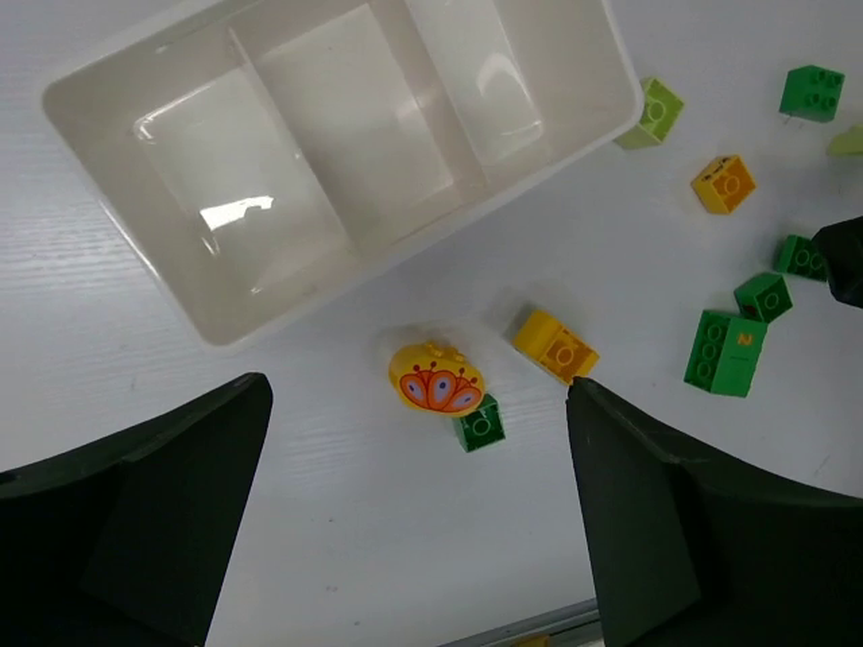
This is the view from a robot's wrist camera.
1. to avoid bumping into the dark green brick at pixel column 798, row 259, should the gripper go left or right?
left
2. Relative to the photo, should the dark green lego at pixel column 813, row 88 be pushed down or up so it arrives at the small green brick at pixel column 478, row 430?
down
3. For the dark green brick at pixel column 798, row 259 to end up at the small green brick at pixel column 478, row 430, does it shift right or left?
left
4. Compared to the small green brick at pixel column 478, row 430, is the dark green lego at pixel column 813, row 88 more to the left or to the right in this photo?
right
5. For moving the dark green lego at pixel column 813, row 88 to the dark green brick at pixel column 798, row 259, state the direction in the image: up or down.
down
